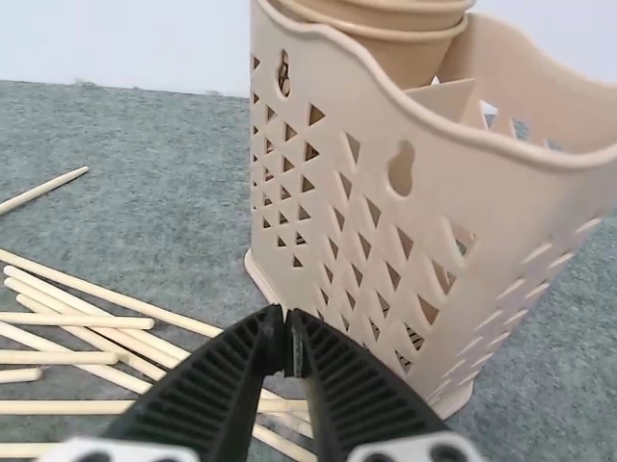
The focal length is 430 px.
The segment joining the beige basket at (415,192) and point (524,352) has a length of seven inches.
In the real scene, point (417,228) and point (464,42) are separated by four inches, point to point.
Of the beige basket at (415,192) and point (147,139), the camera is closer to the beige basket at (415,192).
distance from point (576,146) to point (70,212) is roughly eleven inches
